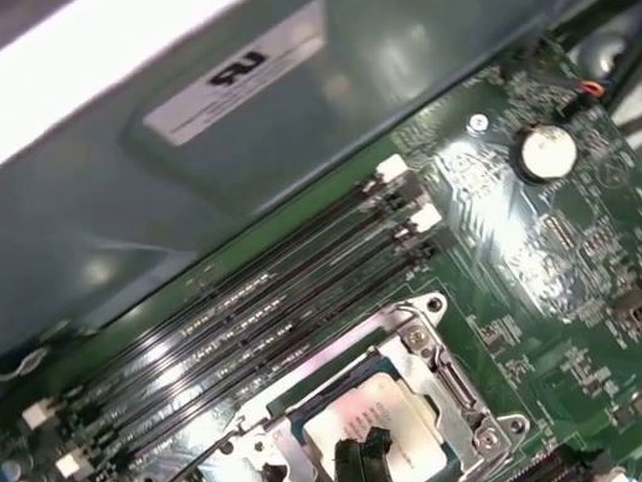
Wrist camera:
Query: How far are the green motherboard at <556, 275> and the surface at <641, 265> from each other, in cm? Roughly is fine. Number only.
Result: 3
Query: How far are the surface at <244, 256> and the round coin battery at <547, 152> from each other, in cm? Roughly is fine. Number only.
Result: 12
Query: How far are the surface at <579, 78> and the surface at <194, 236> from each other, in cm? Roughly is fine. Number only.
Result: 16
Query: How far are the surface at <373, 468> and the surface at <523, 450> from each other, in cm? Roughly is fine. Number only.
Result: 9
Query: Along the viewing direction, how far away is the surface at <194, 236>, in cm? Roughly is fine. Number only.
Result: 16
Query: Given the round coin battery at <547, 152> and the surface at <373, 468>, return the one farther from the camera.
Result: round coin battery at <547, 152>
